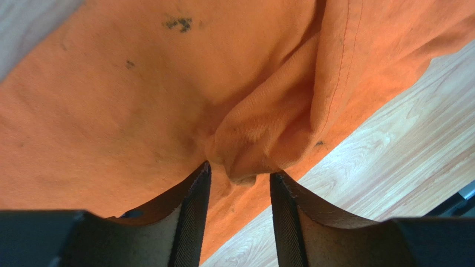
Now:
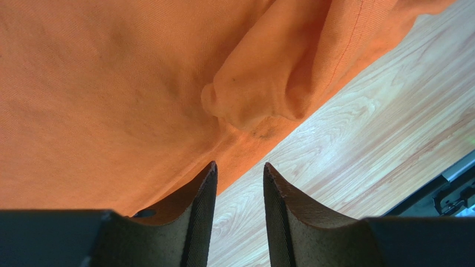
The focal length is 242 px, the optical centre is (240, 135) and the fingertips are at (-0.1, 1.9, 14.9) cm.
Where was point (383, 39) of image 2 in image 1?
[399, 81]
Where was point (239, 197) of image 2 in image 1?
[255, 232]
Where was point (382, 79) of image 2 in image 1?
[397, 114]
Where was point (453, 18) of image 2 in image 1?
[470, 51]
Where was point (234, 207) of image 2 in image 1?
[250, 241]
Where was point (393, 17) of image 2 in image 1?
[410, 62]
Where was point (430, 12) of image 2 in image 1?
[447, 53]
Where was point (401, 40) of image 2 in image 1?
[418, 79]
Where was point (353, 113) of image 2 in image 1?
[367, 147]
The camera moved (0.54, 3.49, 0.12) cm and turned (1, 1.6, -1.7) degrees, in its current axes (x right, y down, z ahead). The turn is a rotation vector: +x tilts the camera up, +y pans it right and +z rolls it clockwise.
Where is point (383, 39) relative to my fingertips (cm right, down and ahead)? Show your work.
Same point in image 1: (399, 81)
Lens distortion: small
With the camera's turn undone = (399, 81) rotated by (-1, -1.6, 1.7) degrees = (390, 91)
Shift in y = 91 - 39 = 52 px
Pixels from centre = 91 - 135 = -44 px
Depth = (focal length * move down - pixels from centre * move ahead) / shift = (242 * 3.49 - (-44) * 0.12) / 52 = (844.58 - (-5.28)) / 52 = 849.86 / 52 = 16.3 cm
Right of the camera: about 9.7 cm
Down from the camera: about -6.6 cm
From the fingertips = (right, down, depth) - fingertips = (9.7, -6.6, 16.3) - (-0.1, 1.9, 14.9) = (9.8, -8.5, 1.4) cm
Would the fingertips close on that exact spot? no
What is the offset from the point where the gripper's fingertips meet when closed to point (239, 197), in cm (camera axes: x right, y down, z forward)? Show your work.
Same point in image 1: (255, 232)
Lens distortion: small
With the camera's turn undone = (255, 232) rotated by (-1, -1.6, 1.7) degrees = (245, 237)
Shift in y = 237 - 197 = 40 px
Pixels from centre = 237 - 135 = 102 px
Depth = (focal length * move down - pixels from centre * move ahead) / shift = (242 * 3.49 - 102 * 0.12) / 40 = (844.58 - 12.24) / 40 = 832.34 / 40 = 20.8 cm
Right of the camera = (x - centre x) * depth / focal length = (239 - 240) * 20.8 / 242 = -0.1 cm
Down from the camera = (y - centre y) * depth / focal length = (197 - 135) * 20.8 / 242 = 5.3 cm
From the fingertips = (right, down, depth) - fingertips = (-0.1, 5.3, 20.8) - (-0.1, 1.9, 14.9) = (0.0, 3.4, 5.9) cm
Would the fingertips close on that exact spot? no
